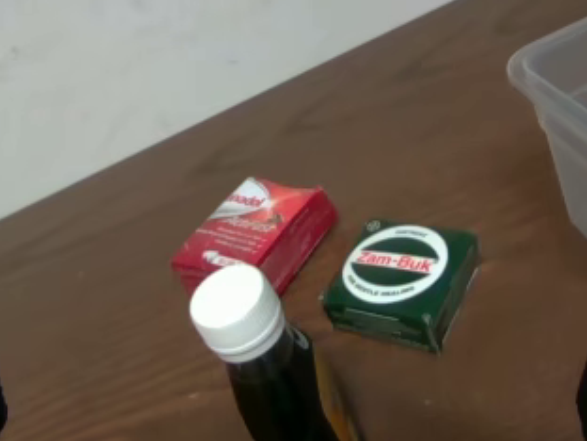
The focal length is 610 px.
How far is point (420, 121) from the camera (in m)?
0.474
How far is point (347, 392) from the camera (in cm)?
30.1
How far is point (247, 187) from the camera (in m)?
0.420
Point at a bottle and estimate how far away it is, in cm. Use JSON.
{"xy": [294, 409], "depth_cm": 22.1}
